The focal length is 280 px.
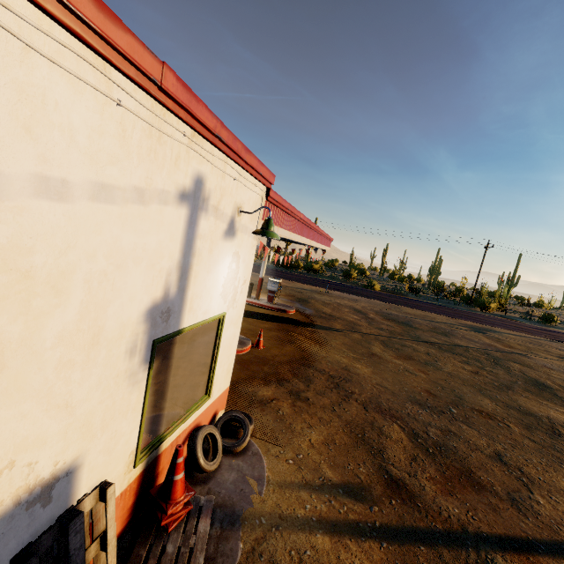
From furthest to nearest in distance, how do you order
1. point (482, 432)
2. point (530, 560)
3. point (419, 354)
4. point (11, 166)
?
point (419, 354) → point (482, 432) → point (530, 560) → point (11, 166)

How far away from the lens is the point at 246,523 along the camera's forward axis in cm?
388

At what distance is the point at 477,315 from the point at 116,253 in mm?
34420

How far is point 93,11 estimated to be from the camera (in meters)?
1.68

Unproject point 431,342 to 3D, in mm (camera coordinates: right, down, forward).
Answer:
(8239, 3330, 15555)

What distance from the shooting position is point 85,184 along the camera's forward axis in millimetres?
1964

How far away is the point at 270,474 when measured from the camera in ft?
15.8

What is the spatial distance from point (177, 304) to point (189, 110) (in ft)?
6.73

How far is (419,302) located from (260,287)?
68.3ft

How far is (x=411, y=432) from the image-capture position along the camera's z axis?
6.90 metres

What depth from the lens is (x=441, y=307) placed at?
29203 millimetres

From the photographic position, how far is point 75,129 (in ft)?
5.97

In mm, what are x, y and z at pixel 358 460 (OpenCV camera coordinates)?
(1507, 3527, 5574)

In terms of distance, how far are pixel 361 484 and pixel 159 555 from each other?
3.33 m

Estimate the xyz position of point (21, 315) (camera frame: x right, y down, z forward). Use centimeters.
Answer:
(-164, 21, 177)

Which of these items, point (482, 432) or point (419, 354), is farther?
point (419, 354)

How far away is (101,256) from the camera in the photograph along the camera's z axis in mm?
2227

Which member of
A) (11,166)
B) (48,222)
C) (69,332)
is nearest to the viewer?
(11,166)

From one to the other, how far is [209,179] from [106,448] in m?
3.06

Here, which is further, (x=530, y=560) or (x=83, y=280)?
(x=530, y=560)

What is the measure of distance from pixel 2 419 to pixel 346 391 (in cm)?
779

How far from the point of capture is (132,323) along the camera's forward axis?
8.95ft

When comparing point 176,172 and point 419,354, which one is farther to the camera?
point 419,354
